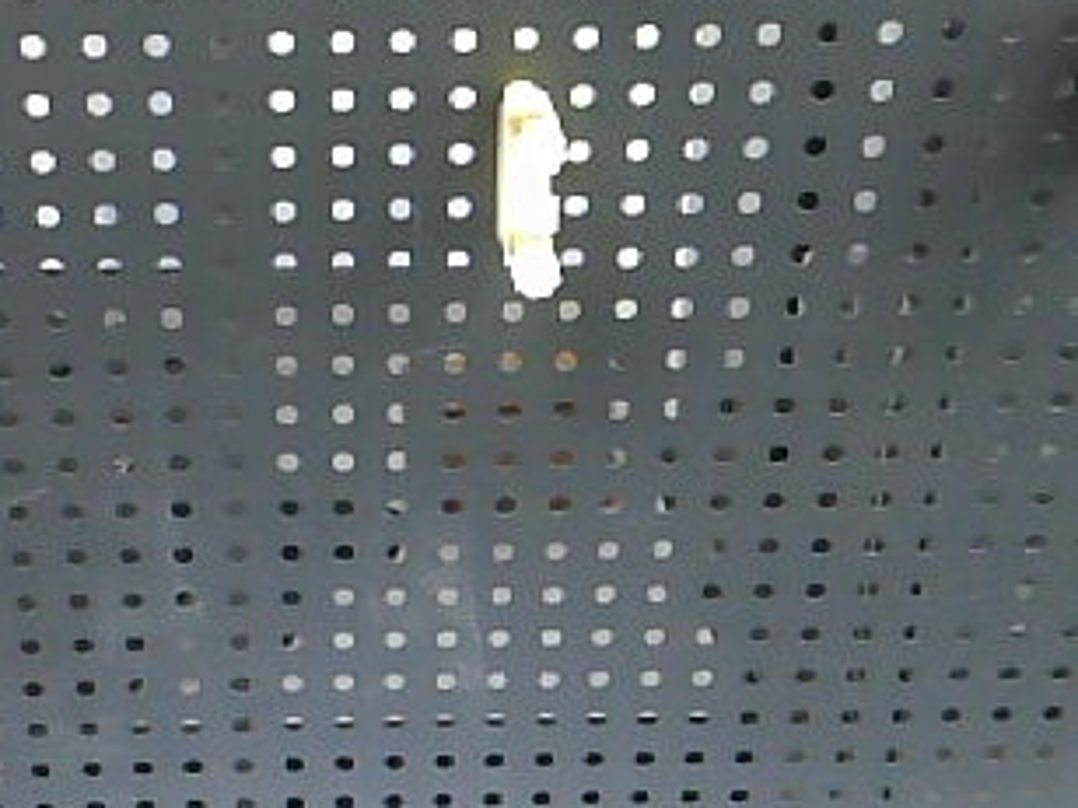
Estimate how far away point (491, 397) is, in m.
0.490
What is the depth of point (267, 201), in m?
0.462
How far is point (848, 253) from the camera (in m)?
0.473
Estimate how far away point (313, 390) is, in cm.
49.0
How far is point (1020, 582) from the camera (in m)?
0.521
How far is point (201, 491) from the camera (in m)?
0.501
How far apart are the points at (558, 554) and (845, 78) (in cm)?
16.0
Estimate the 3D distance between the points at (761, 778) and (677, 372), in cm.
15.5
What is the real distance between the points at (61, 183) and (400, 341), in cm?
10.3
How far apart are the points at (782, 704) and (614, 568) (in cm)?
7.7
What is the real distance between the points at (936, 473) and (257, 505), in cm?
19.9
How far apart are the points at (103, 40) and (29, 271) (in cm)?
6.9
